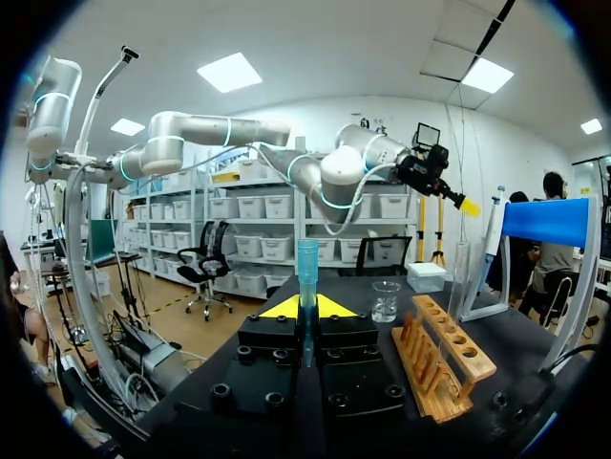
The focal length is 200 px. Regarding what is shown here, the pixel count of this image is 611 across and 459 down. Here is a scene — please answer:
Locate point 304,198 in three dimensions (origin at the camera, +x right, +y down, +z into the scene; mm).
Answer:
(-54, -250, 1950)

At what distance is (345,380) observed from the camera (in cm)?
5.5

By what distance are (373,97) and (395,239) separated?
2.037 metres

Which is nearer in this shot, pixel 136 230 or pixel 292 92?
pixel 292 92

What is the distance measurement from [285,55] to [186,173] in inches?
73.75

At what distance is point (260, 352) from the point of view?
73 millimetres

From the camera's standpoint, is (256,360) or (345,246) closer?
(256,360)

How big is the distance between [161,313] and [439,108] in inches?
168.73

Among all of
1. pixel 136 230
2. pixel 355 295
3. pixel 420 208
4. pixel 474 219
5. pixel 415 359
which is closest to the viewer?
pixel 415 359

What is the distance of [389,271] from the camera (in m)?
1.576

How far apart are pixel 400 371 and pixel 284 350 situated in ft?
0.918

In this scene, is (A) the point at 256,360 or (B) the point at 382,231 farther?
(B) the point at 382,231

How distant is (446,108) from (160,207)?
4.411 metres

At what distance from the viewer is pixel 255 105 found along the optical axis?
2560 millimetres

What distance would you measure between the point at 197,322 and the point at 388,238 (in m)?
1.830

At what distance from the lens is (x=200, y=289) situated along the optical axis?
7.465 ft

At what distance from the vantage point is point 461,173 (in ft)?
6.631

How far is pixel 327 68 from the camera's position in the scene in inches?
69.11

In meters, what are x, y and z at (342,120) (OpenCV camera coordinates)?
(0.423, -1.333, 2.348)

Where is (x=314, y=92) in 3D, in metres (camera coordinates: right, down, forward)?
(0.066, -1.744, 2.263)

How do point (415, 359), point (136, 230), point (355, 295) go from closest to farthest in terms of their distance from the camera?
point (415, 359) < point (355, 295) < point (136, 230)

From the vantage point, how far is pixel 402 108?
7.141 feet

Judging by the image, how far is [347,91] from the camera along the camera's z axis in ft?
7.252
